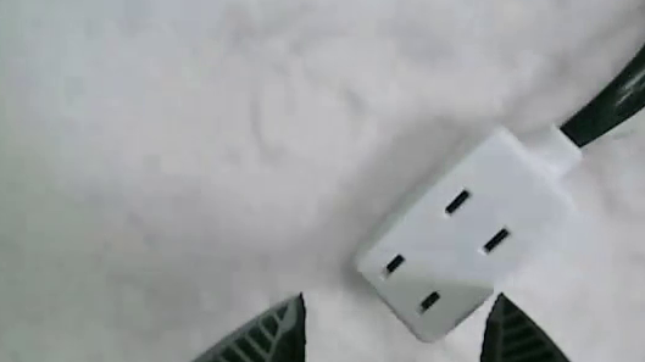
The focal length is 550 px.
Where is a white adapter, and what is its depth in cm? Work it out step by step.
Position in the image: (439, 256)
Edge pixels: (387, 303), (566, 138)
Apparent size = sqrt((566 - 387)^2 + (303 - 138)^2) = 243 px
Actual size: about 5.9 cm
Depth = focal length * actual size / apparent size = 550 * 5.9 / 243 = 13.4 cm
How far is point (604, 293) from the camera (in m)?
0.148
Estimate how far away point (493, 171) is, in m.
0.129
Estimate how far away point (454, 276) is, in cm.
14.1
